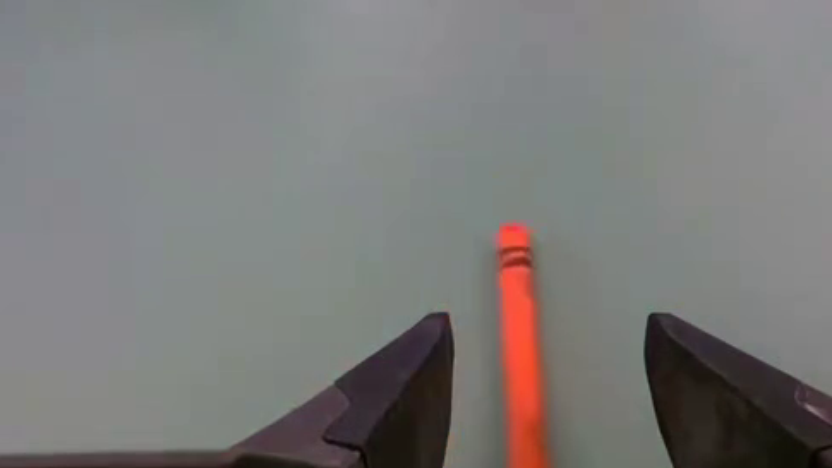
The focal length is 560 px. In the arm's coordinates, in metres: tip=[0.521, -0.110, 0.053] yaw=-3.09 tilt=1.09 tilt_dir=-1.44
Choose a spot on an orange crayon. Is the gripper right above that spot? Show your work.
Orange crayon: pixel (529, 360)
Going straight down, the gripper lands at: (563, 427)
Offset right in the image ~ -0.006 m
Offset up in the image ~ 0.011 m
Image right, in the arm's axes = (cos(yaw), sin(yaw)) = (cos(-3.09), sin(-3.09)) = (-0.999, -0.052)
Image up, in the arm's axes = (-sin(yaw), cos(yaw)) = (0.052, -0.999)
Move = offset right * image right + offset up * image up = -0.006 * (-0.999, -0.052) + 0.011 * (0.052, -0.999) = (0.007, -0.011) m
Goal = tip + move = (0.521, -0.110) + (0.007, -0.011) = (0.528, -0.121) m
Distance to move = sqrt(0.007**2 + (-0.011)**2) = 0.013 m
Lined up (within 0.02 m)? 0.013 < 0.02, so yes
